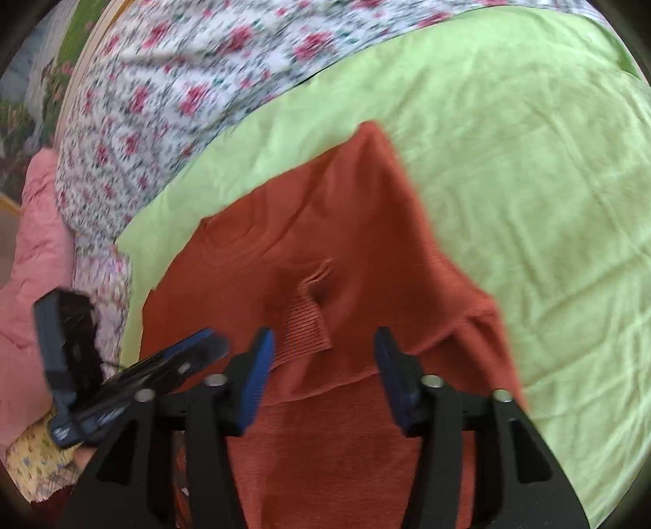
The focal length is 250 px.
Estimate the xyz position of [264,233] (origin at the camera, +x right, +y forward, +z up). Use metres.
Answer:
(-0.071, 0.286, 0.045)

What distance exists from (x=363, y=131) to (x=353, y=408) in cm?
23.1

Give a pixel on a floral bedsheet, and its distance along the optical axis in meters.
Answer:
[162,102], 0.242 meters

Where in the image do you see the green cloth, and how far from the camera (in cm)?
(529, 183), 12.8 cm

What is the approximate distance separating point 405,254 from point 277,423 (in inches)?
6.91

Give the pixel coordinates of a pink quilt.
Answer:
(36,252)

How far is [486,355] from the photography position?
113 millimetres

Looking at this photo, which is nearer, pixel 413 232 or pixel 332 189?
pixel 413 232

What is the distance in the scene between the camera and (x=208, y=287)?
11.96 inches

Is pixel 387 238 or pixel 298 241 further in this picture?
pixel 298 241

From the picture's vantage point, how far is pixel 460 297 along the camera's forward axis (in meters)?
0.124

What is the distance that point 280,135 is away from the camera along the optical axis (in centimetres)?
28.5

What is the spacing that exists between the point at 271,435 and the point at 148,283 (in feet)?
1.456

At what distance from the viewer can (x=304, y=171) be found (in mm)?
261

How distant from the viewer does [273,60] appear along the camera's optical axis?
0.742ft

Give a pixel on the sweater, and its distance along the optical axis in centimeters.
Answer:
(366,244), 18.6 centimeters

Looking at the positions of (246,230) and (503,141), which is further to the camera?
(246,230)

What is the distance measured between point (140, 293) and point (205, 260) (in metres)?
0.297

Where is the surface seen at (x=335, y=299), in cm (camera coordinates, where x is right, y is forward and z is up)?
(0.8, 19.1, -2.1)

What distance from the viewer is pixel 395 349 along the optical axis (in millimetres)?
95

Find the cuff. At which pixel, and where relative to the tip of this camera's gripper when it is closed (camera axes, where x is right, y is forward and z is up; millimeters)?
[305, 322], offset (-17, 71, -3)

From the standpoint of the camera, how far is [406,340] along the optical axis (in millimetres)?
139
